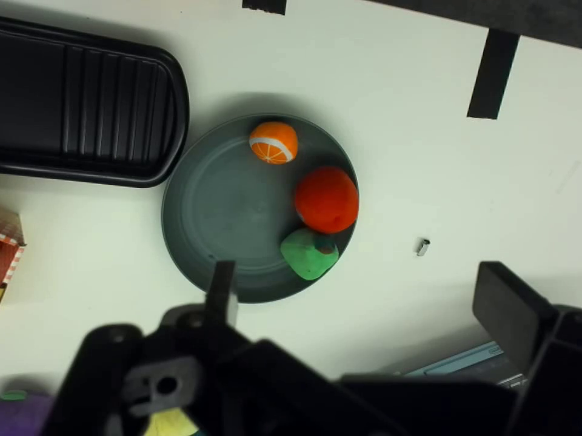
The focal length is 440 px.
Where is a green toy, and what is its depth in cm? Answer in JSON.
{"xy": [308, 253], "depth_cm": 53.9}
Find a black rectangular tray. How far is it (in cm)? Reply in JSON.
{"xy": [54, 96], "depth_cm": 46.8}
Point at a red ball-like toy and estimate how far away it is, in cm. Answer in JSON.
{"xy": [327, 200], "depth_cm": 51.4}
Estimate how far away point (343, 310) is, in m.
0.67
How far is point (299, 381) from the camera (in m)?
0.09
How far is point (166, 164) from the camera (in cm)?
50.1
